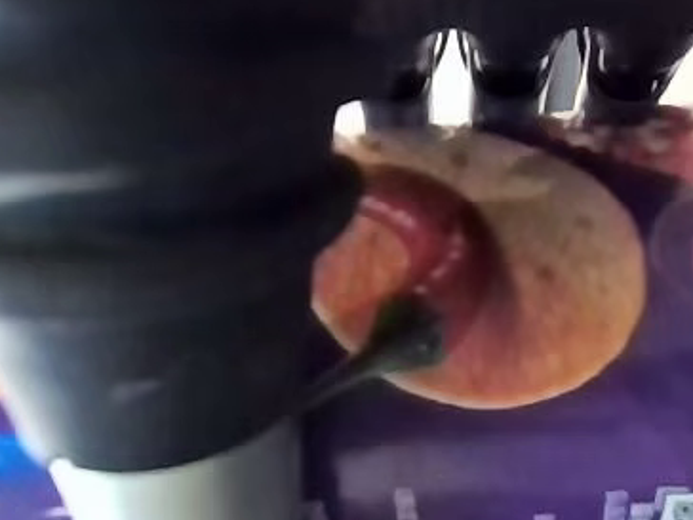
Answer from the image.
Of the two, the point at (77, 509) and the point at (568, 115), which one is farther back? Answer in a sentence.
That's the point at (568, 115).

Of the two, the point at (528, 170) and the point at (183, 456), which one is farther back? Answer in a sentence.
That's the point at (528, 170).

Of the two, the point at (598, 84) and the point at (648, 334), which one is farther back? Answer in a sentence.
That's the point at (598, 84).

